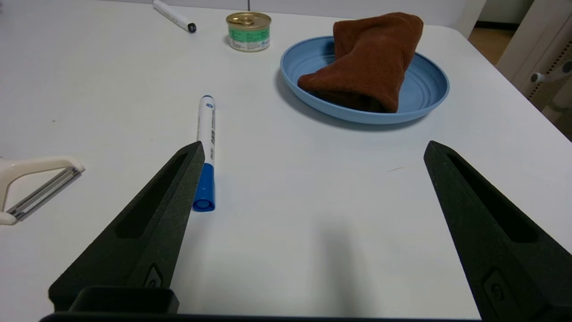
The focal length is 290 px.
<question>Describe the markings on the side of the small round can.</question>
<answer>It has a green label band with pale lettering below a lighter upper section.</answer>
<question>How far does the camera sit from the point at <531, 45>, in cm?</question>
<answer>approx. 121.4 cm</answer>
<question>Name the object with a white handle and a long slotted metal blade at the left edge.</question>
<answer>A vegetable peeler.</answer>
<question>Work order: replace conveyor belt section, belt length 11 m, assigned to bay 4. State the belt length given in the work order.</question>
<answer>11 m</answer>
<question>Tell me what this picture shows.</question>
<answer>A gripper's two dark fingers reach over a white table holding markers, a small can, a peeler, and a blue plate with a brown cloth on it.</answer>
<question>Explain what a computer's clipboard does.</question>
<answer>It temporarily holds copied or cut data so that it can be pasted somewhere else.</answer>
